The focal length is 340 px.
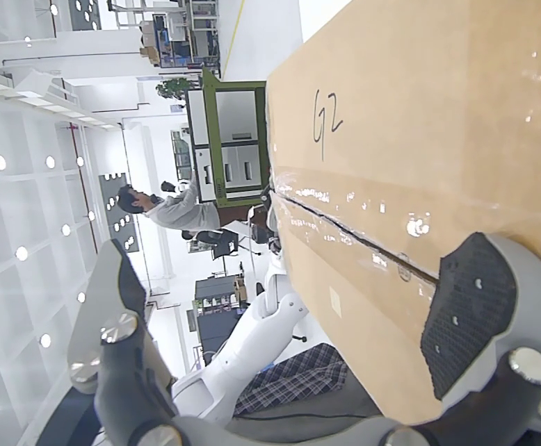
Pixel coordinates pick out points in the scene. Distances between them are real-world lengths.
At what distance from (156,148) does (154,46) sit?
1899mm

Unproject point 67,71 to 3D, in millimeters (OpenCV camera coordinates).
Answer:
(-3922, -2895, 6498)

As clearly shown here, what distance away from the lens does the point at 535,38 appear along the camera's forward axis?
7.4 cm

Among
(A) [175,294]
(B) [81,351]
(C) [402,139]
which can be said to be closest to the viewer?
(B) [81,351]

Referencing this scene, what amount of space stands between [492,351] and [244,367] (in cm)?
55.4

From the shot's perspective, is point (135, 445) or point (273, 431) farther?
point (273, 431)

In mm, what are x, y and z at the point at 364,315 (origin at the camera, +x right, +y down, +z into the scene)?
(60, 62, 214)

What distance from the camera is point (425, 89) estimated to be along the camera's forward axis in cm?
12.1

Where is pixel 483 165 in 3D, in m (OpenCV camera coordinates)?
(0.066, -0.018, 0.098)

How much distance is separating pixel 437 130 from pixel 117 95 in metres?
8.082

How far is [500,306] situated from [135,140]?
25.060 feet

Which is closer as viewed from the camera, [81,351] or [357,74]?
[81,351]

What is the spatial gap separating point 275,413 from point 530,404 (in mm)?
815

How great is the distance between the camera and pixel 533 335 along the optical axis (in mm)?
66

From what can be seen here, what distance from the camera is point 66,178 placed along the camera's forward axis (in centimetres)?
756.9

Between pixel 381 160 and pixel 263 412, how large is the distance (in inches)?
30.64

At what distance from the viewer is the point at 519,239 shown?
0.089 meters

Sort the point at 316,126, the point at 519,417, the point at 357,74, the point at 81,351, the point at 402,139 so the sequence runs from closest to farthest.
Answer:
1. the point at 519,417
2. the point at 81,351
3. the point at 402,139
4. the point at 357,74
5. the point at 316,126

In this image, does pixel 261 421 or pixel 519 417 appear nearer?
pixel 519 417

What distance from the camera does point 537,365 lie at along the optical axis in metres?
0.062

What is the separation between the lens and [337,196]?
0.220 metres

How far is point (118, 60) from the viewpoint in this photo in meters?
6.383

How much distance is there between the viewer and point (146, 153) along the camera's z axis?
6948 mm
